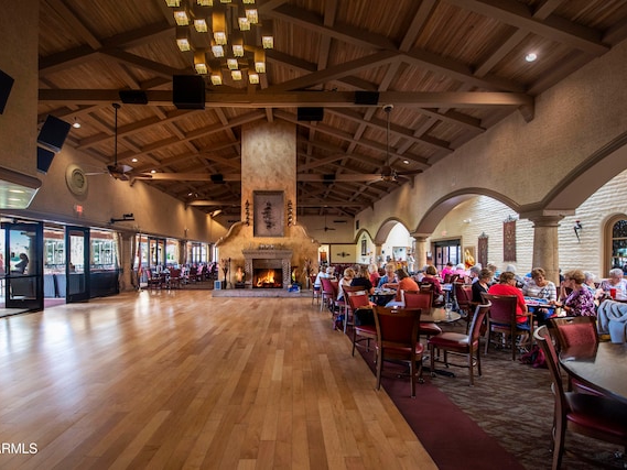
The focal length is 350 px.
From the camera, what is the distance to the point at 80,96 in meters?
6.79

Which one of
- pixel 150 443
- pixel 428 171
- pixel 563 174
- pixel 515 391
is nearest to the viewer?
pixel 150 443

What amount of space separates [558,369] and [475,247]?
11024mm

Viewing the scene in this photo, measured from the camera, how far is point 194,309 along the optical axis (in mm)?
8772

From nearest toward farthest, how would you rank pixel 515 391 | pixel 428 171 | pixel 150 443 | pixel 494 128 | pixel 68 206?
pixel 150 443 < pixel 515 391 < pixel 494 128 < pixel 68 206 < pixel 428 171

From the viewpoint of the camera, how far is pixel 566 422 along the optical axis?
2116mm

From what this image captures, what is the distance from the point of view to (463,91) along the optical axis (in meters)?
7.16

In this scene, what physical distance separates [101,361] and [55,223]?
7.01m

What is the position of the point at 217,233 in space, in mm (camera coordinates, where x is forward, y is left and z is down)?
(25661, 7034, -81)

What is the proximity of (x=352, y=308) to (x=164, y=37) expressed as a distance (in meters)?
6.09

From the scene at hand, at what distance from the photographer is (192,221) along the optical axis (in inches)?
794

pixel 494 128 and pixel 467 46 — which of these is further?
pixel 494 128

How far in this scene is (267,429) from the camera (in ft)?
9.03

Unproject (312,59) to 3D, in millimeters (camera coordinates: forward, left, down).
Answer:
(7656, 28, -3820)

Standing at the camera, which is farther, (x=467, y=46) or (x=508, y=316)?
(x=467, y=46)

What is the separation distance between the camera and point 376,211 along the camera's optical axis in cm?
1887

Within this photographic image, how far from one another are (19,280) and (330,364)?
865cm

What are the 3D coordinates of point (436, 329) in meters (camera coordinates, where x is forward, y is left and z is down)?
(4.39, -1.54, 1.18)

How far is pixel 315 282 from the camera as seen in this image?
9.63 metres

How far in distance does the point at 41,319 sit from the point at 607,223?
41.1ft

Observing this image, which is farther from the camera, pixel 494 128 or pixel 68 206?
pixel 68 206

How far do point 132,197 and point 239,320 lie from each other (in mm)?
8290

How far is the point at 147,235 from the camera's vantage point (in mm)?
14661
